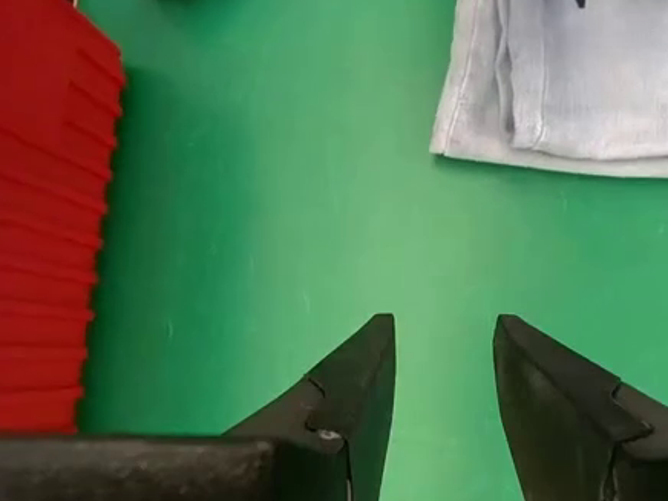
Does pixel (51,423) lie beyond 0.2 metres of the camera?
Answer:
yes
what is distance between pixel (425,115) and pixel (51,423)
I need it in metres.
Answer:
0.388 metres
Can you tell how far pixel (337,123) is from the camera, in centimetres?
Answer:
43.8 centimetres
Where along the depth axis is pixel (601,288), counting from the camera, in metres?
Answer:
0.347 metres
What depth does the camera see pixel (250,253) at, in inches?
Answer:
17.2 inches
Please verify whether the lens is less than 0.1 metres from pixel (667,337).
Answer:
no
